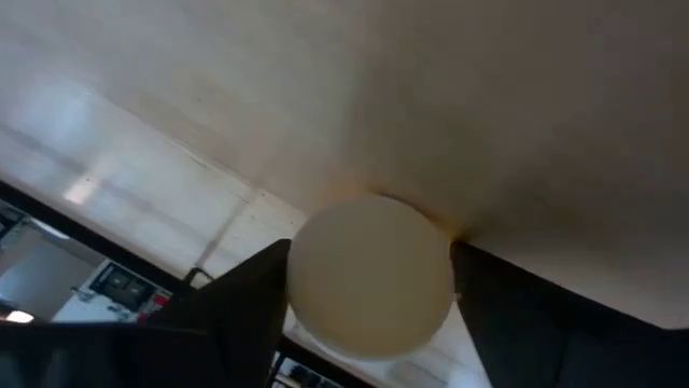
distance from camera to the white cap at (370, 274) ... 0.091 m
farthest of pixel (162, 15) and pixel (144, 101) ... pixel (144, 101)
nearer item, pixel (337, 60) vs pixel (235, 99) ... pixel (337, 60)
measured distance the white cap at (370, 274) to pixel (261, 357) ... 0.033 m
